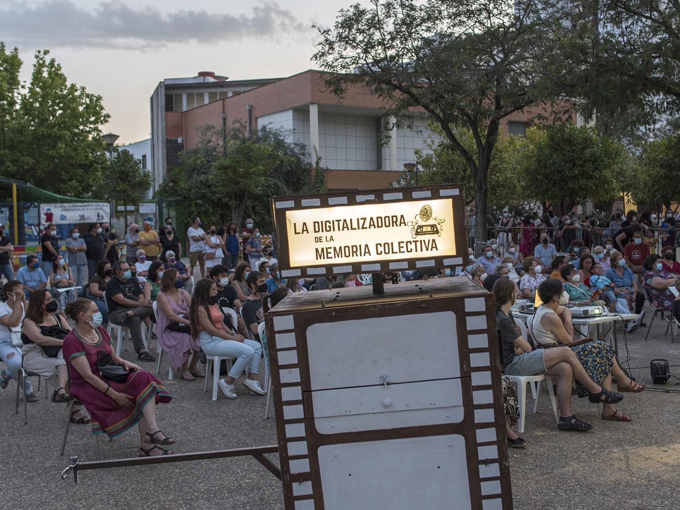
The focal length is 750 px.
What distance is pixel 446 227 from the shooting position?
11.4 feet

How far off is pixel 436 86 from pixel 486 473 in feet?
51.9

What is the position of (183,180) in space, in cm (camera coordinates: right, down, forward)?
(-742, -358, 3612)

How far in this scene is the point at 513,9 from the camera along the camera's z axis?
62.0ft

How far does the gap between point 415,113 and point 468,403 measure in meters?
38.6

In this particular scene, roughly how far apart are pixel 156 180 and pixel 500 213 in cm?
2625

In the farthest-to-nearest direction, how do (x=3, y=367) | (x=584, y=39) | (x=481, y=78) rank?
(x=481, y=78) → (x=584, y=39) → (x=3, y=367)

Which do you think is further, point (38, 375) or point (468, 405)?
point (38, 375)

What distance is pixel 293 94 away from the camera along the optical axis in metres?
38.2

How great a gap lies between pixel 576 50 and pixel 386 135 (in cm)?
929

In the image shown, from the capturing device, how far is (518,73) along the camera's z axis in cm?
1851

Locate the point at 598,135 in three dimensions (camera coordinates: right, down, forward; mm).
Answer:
(9051, -4172, 25597)

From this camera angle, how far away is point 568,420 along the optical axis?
6332 millimetres

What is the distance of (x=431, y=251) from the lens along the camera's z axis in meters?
3.46

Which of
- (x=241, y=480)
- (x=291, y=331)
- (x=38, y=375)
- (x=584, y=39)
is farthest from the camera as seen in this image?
(x=584, y=39)

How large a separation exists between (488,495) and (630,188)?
113ft

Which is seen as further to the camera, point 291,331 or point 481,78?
point 481,78

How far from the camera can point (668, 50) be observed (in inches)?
516

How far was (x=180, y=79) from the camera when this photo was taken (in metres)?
50.6

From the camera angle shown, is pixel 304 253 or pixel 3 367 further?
pixel 3 367

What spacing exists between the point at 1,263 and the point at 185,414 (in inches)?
386

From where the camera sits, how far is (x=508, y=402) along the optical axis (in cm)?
602

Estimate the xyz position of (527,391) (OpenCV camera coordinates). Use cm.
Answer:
(191, 139, 754)
